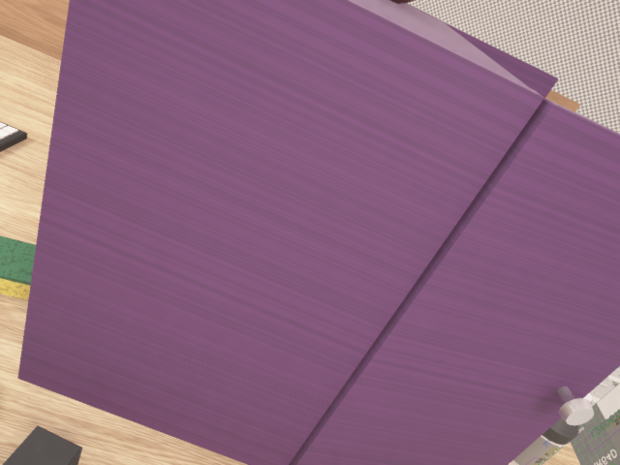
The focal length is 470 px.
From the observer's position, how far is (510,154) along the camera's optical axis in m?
0.289

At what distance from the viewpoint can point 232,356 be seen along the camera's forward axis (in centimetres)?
40.1

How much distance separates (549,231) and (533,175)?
0.050 metres

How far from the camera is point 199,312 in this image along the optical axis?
0.381m

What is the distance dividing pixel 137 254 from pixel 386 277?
0.191m

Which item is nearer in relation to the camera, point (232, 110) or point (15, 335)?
point (232, 110)

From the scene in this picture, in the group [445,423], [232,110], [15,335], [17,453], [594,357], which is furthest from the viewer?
[15,335]

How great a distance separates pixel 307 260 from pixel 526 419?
11.17 inches

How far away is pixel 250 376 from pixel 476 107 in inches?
11.21

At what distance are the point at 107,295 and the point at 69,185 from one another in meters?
0.099

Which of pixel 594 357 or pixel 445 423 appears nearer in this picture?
pixel 594 357

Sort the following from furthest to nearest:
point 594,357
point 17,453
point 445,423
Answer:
1. point 445,423
2. point 594,357
3. point 17,453

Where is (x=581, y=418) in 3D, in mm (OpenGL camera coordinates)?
(235, -160, -403)

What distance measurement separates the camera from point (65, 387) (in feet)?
1.468

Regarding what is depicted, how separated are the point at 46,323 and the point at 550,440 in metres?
0.558

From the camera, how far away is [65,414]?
17.36 inches

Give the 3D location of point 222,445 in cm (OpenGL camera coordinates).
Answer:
(-8.7, -21.1, -46.3)

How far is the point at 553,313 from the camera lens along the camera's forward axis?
1.200ft

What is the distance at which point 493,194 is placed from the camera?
297 mm

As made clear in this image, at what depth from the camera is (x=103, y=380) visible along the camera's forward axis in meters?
0.436

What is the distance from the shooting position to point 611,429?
138.8 cm

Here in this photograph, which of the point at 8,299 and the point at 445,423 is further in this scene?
the point at 8,299

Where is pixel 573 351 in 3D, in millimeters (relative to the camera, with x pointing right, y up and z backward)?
(223, -100, -395)
